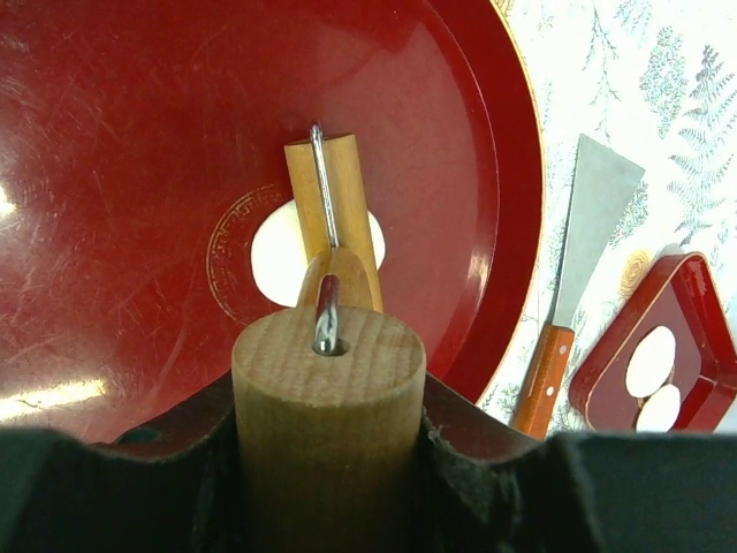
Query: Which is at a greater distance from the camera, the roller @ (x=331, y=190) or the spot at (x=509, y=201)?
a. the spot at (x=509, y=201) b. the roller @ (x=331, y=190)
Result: a
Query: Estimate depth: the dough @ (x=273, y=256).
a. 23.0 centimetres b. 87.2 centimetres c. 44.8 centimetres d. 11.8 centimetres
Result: a
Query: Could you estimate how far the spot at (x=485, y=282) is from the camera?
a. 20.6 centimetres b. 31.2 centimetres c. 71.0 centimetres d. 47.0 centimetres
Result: b
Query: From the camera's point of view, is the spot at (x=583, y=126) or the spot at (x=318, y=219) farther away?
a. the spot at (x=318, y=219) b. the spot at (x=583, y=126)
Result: b
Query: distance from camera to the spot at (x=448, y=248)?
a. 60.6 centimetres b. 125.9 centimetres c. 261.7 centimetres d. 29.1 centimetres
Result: d
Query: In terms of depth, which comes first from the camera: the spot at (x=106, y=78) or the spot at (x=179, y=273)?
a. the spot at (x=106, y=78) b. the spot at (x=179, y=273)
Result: a
